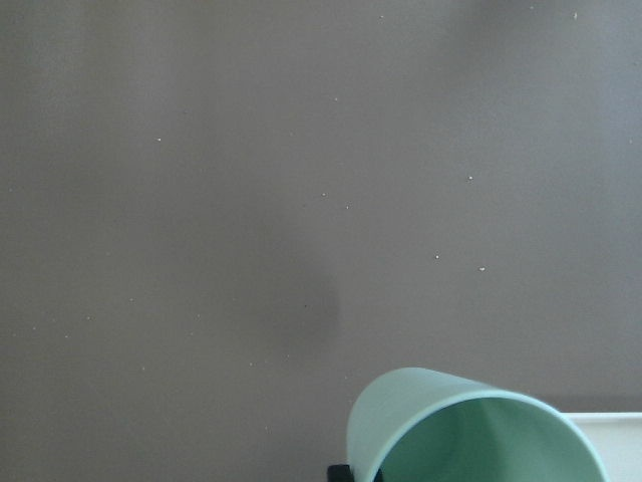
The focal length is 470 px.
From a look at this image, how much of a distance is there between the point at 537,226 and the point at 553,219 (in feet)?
0.04

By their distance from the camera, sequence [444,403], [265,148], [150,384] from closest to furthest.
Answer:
[444,403], [150,384], [265,148]

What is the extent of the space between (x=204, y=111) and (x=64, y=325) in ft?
0.51

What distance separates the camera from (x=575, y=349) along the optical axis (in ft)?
1.02

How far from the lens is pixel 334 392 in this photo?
0.29m

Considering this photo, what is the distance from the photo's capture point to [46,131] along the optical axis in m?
0.29

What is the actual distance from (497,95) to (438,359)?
0.18 metres

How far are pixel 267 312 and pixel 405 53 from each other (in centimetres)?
19.8

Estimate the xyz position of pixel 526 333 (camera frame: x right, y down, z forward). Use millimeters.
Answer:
(135, 59, 307)

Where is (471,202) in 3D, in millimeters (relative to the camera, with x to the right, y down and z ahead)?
(101, -28, 313)

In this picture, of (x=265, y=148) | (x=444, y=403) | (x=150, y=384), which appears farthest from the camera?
(x=265, y=148)

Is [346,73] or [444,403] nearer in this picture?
[444,403]

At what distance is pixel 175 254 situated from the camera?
0.29m

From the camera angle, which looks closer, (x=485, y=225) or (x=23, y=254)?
(x=23, y=254)

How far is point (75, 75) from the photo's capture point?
29.5cm

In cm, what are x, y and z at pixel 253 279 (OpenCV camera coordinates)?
(-4.3, 2.2, 29.2)

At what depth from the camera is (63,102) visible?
292 mm

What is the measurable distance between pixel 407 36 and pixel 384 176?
0.330 ft

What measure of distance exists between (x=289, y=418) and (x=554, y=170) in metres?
0.24

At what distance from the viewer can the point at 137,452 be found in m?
0.27

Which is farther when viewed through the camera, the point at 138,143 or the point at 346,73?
the point at 346,73

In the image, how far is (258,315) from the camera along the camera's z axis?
29.0cm

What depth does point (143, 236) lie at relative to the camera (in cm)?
28.8
